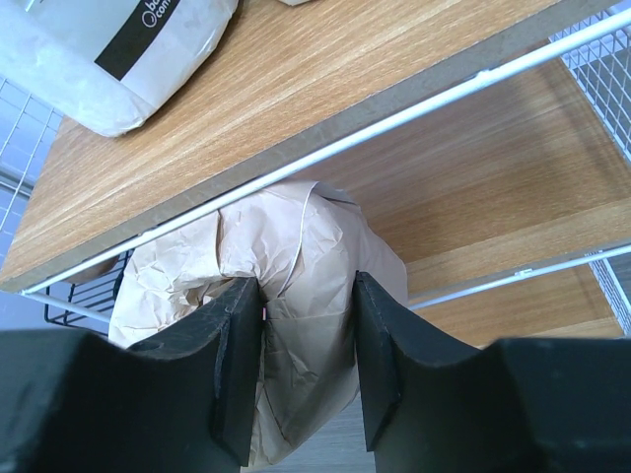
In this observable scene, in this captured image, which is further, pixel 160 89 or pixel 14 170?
pixel 14 170

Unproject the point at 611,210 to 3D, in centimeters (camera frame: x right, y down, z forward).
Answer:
(16.2, -1.4, 21.0)

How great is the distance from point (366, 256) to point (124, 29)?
122 mm

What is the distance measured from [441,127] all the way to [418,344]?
0.248 meters

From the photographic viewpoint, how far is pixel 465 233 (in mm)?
248

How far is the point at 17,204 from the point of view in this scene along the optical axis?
0.746 metres

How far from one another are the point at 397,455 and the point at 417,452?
12 mm

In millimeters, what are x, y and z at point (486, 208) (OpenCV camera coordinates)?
(109, -18, 247)

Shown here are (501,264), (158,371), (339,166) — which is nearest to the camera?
(158,371)

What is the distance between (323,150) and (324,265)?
3.6 centimetres

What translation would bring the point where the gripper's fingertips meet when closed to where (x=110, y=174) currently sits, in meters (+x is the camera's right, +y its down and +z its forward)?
(-0.087, -0.045, 0.018)

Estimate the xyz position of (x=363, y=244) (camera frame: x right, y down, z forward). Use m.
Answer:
(0.018, 0.003, 0.152)

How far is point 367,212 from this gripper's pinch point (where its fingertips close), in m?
0.154

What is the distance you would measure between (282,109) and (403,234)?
16.7 cm

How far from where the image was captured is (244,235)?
0.128 meters

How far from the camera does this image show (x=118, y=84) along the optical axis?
14.7cm

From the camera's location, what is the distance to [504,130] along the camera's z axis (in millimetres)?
263

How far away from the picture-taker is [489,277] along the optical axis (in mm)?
232

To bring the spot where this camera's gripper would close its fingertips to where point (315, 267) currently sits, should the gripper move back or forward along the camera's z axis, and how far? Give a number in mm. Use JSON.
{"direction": "back", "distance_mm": 27}

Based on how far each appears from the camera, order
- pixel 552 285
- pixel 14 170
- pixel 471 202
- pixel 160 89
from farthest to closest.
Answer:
pixel 14 170, pixel 552 285, pixel 471 202, pixel 160 89

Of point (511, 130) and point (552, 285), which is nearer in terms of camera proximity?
point (511, 130)

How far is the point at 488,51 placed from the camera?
3.82 inches

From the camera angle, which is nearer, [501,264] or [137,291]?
[137,291]

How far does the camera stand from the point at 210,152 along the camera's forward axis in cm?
13.5

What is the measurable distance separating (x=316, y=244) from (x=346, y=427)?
433 mm

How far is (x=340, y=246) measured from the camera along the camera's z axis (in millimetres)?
124

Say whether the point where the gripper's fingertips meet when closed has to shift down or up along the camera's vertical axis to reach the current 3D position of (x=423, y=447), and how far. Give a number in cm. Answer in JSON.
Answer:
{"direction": "down", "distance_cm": 1.7}
